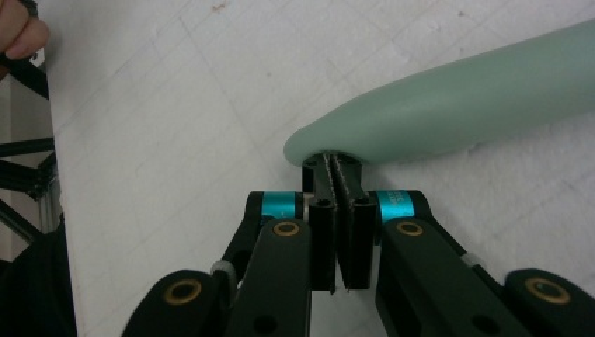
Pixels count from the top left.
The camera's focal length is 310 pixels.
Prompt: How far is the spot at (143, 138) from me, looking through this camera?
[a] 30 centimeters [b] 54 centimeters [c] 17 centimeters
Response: [c]

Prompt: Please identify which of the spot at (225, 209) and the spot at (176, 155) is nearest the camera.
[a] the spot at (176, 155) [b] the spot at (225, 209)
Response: [b]

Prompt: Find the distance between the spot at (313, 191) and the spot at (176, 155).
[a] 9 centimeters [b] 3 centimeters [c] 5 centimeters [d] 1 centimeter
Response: [a]

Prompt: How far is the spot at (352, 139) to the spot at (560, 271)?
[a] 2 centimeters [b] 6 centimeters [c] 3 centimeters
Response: [b]

